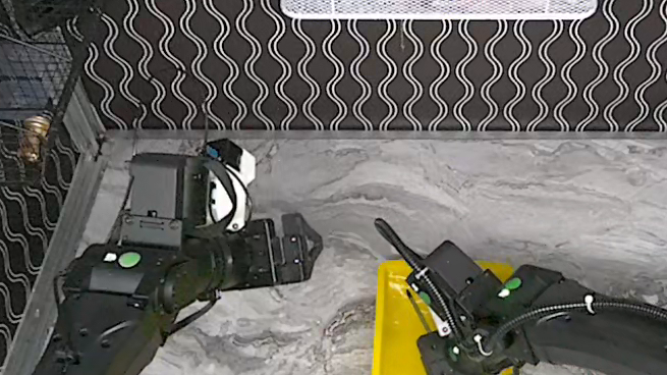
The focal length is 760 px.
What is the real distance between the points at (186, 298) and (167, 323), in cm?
3.1
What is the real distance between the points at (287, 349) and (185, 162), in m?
0.422
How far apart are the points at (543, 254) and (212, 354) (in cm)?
47.2
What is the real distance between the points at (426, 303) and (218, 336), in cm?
36.9
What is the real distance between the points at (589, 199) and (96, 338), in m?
0.806
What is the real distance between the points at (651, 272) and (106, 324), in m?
0.774
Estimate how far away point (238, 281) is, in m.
0.718
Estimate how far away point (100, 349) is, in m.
0.511
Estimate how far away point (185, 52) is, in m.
1.156
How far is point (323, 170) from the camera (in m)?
1.185
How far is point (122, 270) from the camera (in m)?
0.563
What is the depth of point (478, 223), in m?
1.127
